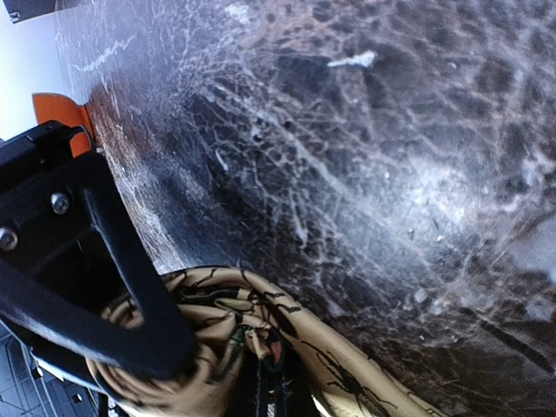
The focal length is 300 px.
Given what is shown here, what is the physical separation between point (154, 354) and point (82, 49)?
0.26 meters

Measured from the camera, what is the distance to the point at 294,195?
63 millimetres

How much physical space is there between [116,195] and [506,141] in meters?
0.10

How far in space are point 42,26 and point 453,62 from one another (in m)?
0.69

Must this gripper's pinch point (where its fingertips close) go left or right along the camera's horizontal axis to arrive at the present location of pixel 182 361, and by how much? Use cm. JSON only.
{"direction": "left", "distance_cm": 2.1}

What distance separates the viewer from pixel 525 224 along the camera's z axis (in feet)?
0.09

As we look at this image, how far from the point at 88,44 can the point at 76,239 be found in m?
0.18

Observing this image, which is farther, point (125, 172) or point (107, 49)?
point (125, 172)

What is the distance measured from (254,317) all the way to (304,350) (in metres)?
0.02

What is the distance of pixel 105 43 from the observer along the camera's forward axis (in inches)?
5.25

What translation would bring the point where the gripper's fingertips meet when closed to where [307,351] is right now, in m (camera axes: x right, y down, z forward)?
(0.010, -0.014, -0.020)

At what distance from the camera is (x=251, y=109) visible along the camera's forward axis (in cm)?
6.3

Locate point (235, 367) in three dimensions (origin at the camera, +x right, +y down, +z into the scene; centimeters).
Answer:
(-0.9, 4.3, 7.3)

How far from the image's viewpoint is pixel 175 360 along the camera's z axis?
62 millimetres

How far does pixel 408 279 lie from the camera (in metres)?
0.05

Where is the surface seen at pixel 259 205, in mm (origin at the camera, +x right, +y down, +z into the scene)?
(-3, -1, 76)

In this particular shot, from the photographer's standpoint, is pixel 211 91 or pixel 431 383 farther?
pixel 211 91

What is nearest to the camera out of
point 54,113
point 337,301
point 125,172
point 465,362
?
point 465,362

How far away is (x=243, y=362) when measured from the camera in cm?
7.6

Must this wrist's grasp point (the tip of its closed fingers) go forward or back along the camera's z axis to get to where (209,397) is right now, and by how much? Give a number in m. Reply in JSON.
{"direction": "back", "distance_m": 0.033}

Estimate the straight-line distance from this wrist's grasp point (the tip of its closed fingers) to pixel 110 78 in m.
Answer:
0.17

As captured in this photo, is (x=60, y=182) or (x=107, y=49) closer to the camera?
(x=60, y=182)

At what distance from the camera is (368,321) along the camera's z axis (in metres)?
0.06

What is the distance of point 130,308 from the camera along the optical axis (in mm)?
73

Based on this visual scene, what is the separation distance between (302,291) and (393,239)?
0.04m

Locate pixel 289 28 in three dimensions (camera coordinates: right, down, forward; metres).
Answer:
(0.003, -0.031, 0.045)

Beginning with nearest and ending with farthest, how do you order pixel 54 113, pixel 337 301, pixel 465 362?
pixel 465 362 < pixel 337 301 < pixel 54 113
